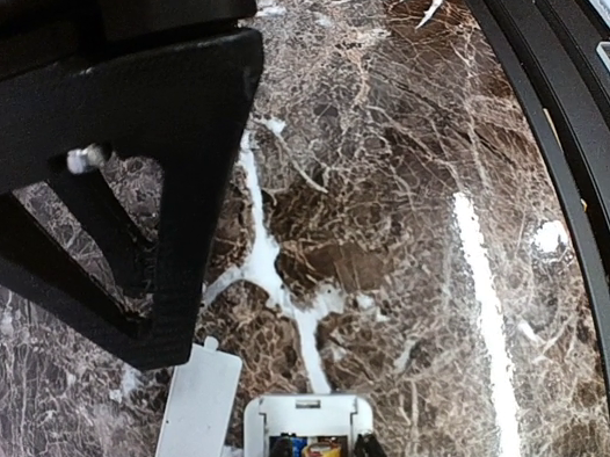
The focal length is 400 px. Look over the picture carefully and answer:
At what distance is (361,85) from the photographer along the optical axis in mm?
159

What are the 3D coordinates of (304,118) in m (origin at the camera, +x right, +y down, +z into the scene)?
(0.000, -0.044, 0.157)

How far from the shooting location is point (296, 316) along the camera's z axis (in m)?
0.13

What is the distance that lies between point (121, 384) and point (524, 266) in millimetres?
152

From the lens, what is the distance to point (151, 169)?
0.533 feet

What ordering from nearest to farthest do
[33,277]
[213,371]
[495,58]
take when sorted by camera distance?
[33,277]
[213,371]
[495,58]

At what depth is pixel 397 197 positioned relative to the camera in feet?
0.46

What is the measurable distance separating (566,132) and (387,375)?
0.12 meters

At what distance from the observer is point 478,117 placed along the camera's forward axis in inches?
5.69

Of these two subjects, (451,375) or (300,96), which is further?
(300,96)

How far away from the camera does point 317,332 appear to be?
12.7 centimetres

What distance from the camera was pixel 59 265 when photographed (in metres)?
0.07

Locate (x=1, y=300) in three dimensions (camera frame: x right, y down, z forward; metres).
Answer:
(-0.151, 0.034, 0.156)

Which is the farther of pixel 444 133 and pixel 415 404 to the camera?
pixel 444 133

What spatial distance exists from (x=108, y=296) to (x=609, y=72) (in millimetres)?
216

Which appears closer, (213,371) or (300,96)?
(213,371)

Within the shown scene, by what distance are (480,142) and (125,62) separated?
0.442 ft

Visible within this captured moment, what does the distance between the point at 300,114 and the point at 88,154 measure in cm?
12.2

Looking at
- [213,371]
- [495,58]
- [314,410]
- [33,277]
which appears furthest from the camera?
[495,58]

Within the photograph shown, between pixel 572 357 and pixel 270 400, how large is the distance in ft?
0.33

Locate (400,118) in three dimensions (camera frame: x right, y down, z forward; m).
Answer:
(0.037, -0.043, 0.150)

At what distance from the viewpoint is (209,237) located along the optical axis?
6.2 cm

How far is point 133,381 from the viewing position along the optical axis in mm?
131
